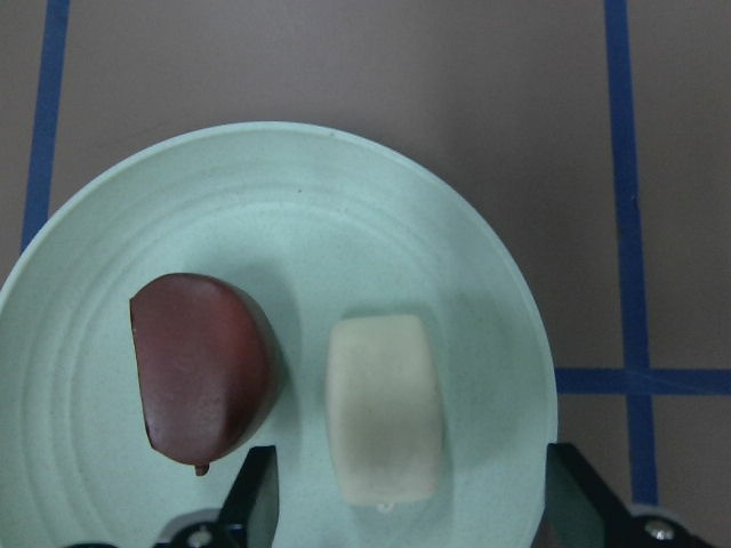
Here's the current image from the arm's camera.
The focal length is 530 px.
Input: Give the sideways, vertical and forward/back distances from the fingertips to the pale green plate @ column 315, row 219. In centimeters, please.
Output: Left: 3.3cm; up: 7.4cm; forward: 5.6cm
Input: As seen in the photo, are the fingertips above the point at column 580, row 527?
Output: Yes
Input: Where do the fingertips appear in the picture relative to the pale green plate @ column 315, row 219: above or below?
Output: Below
